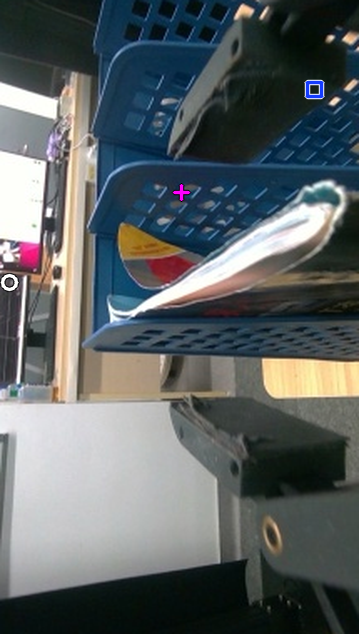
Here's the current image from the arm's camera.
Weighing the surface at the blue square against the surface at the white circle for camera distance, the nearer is the surface at the blue square.
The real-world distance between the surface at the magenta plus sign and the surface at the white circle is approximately 1.78 m.
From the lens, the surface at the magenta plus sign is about 0.21 m away.
